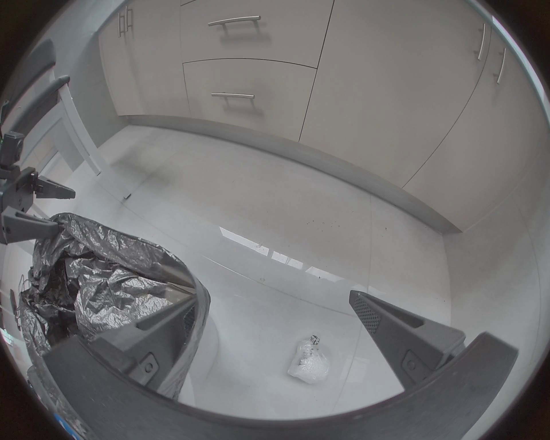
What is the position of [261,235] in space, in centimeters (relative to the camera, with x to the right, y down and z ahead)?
(-3.5, 4.1, 37.6)

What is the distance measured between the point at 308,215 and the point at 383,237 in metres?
0.268

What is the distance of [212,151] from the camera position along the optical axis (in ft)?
1.785

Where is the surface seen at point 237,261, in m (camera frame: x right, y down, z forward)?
(-0.088, 0.099, 0.333)

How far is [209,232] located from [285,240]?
19.9 centimetres

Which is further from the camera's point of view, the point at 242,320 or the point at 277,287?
the point at 277,287

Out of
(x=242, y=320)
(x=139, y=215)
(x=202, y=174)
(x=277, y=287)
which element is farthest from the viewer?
(x=202, y=174)

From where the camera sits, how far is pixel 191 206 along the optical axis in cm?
39.7

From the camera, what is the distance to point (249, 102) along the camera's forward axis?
14.88 inches

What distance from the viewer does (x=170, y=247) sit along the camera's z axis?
0.326 metres

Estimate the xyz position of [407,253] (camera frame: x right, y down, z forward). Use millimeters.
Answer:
(455, 118, 398)

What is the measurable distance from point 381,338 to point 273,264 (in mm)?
297

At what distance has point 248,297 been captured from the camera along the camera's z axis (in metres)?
0.294

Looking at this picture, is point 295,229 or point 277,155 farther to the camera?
point 277,155

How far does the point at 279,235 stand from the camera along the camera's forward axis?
38.2 cm

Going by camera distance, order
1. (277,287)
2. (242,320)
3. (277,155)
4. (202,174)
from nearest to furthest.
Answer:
(242,320), (277,287), (202,174), (277,155)

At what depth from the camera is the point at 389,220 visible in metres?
0.466

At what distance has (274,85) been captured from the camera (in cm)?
31.9

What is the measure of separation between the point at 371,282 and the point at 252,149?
627 millimetres

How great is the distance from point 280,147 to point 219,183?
268 mm

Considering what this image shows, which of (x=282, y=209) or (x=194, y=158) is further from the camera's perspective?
(x=194, y=158)

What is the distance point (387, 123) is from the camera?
0.281 meters

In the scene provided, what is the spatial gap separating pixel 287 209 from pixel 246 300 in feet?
0.861
